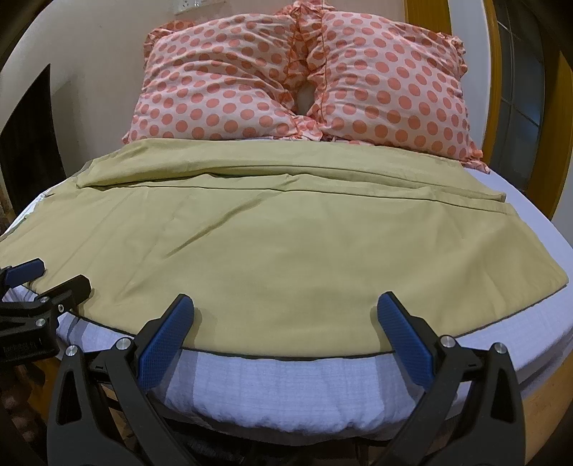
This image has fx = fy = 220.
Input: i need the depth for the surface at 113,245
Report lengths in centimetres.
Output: 15.5 centimetres
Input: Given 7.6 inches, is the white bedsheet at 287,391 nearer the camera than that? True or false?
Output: True
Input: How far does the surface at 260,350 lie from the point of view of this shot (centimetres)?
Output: 9.7 centimetres
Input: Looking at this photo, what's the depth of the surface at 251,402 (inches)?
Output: 3.0 inches
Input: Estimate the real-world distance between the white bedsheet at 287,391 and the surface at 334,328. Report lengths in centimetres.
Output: 4.2 centimetres
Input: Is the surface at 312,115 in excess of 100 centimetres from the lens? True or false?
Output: False
